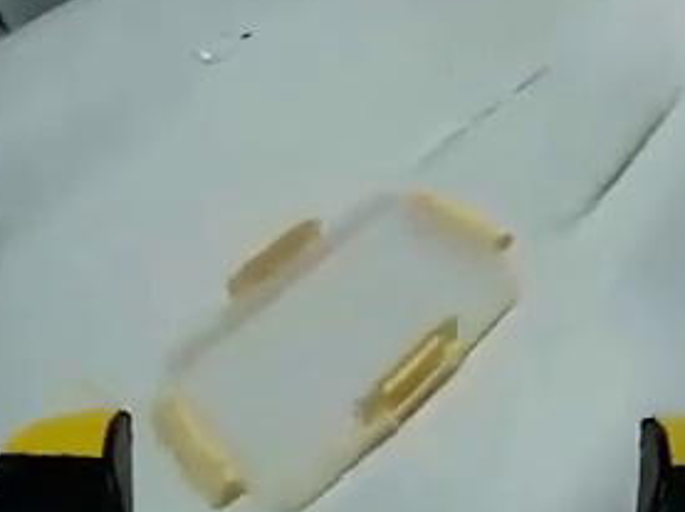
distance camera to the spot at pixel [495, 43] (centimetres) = 42.9
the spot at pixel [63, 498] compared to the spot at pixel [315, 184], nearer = spot at pixel [63, 498]
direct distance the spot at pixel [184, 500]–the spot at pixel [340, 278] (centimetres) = 14.4
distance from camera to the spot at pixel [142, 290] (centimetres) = 30.7
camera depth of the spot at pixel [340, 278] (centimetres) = 28.7
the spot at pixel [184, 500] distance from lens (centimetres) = 21.8
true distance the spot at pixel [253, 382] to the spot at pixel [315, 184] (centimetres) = 14.3
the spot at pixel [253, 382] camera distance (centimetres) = 25.3
